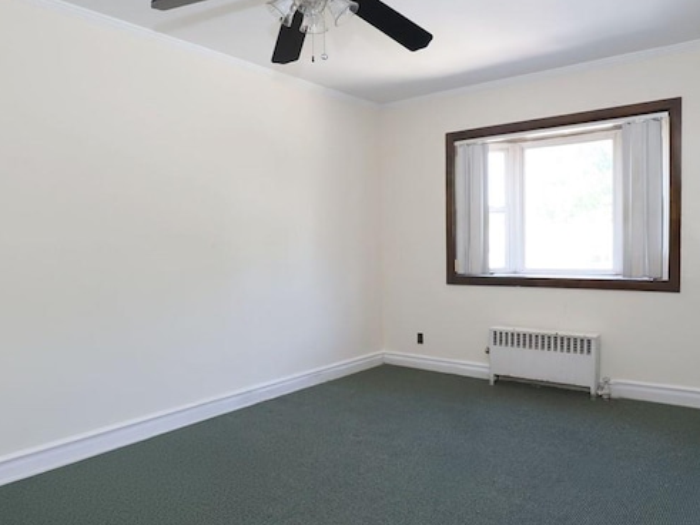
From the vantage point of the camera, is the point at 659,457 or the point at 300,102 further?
the point at 300,102

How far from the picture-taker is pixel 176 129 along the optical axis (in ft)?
11.8

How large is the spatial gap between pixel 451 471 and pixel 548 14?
2.68 m

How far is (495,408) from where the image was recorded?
3785 mm

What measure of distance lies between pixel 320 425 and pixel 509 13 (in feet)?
9.24

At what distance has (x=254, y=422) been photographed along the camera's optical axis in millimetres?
3631

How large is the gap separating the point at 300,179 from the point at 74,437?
242 cm

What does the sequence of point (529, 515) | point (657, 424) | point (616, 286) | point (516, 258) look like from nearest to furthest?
point (529, 515)
point (657, 424)
point (616, 286)
point (516, 258)

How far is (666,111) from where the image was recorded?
146 inches

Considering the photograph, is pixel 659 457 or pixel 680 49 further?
pixel 680 49

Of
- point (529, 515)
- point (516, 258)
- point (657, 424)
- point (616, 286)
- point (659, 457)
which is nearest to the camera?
point (529, 515)

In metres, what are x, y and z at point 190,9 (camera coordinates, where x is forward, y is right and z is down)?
(3.13, -0.90, -1.44)

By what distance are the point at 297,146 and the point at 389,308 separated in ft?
6.01

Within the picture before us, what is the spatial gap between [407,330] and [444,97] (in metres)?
2.20

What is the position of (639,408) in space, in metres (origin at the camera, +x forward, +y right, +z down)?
(3.67, 2.04, 1.03)

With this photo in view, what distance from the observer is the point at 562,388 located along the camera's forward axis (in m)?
4.22

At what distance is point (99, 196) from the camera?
3.23m

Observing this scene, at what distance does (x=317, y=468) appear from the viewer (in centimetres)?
286

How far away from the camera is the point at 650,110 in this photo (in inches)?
148

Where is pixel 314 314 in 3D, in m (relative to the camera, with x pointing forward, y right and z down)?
(4.61, -0.30, 0.44)

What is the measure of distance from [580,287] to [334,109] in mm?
2584

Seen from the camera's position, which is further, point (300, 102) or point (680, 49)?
point (300, 102)

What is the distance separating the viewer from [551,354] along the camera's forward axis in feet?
13.6
